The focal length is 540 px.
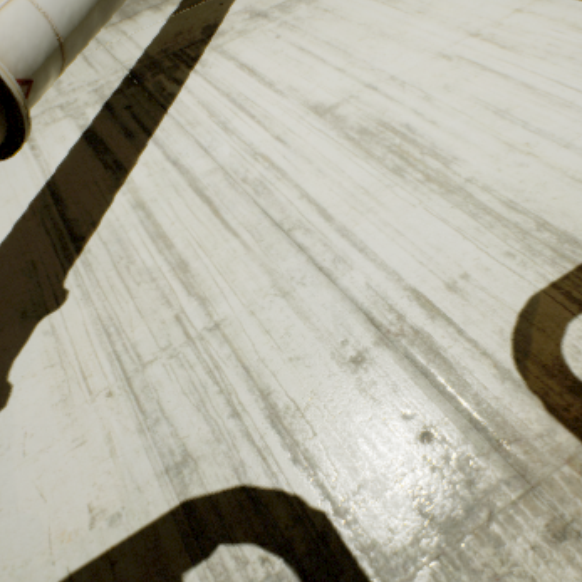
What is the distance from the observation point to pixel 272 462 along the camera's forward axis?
6.53 feet

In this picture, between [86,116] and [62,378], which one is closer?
[62,378]

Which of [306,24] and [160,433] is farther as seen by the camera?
[306,24]

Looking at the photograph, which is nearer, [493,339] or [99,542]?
[99,542]

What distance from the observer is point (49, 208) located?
11.5 ft

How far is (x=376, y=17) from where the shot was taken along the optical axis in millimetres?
4370

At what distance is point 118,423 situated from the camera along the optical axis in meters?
2.25

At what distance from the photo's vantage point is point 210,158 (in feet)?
11.5

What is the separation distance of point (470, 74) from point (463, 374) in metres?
2.29

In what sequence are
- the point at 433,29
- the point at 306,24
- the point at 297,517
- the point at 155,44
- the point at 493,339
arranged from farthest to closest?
the point at 155,44 → the point at 306,24 → the point at 433,29 → the point at 493,339 → the point at 297,517

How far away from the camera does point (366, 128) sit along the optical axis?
335 centimetres

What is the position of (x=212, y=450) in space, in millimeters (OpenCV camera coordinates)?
(-309, 628, 2076)

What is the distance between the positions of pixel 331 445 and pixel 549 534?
76 centimetres

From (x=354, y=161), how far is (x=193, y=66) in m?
2.09

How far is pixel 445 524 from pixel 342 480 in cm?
37

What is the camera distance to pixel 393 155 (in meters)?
3.11

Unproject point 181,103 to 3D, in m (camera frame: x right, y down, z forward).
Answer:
(-0.82, -1.40, 4.09)

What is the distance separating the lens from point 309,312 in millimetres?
2445

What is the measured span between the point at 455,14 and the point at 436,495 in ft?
12.1

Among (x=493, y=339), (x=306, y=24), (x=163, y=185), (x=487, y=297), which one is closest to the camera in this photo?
(x=493, y=339)

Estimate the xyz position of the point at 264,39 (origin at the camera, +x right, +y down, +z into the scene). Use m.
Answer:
(-0.22, -2.08, 4.54)

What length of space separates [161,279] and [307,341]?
0.93 metres

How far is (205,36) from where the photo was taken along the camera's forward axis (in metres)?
4.85
